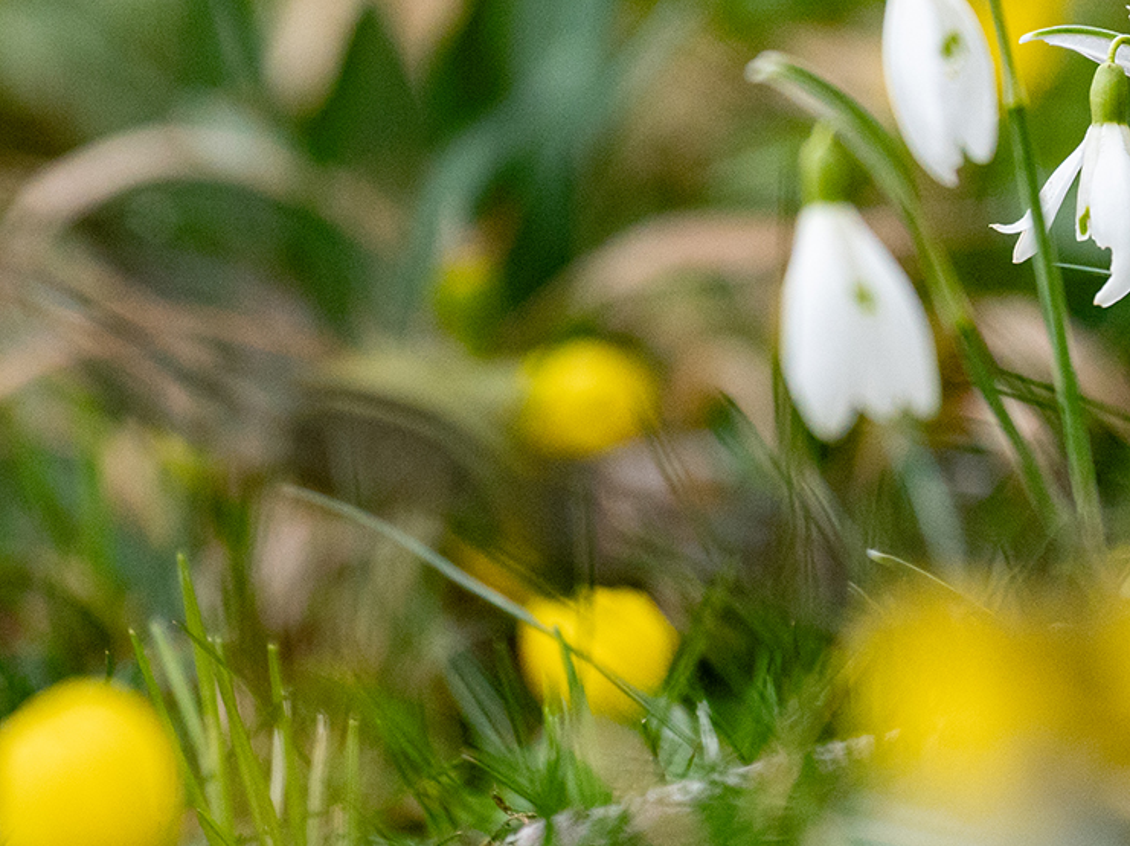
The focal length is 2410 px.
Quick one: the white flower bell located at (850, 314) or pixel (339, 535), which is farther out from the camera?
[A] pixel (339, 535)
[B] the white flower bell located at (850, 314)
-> [A] pixel (339, 535)
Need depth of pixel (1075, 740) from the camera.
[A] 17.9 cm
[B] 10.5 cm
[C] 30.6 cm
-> [A] 17.9 cm
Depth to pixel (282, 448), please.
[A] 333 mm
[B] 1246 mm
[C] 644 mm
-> [A] 333 mm
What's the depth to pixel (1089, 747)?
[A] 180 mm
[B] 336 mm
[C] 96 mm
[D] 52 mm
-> [A] 180 mm
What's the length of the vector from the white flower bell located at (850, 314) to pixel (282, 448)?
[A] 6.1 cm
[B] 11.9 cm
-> [B] 11.9 cm
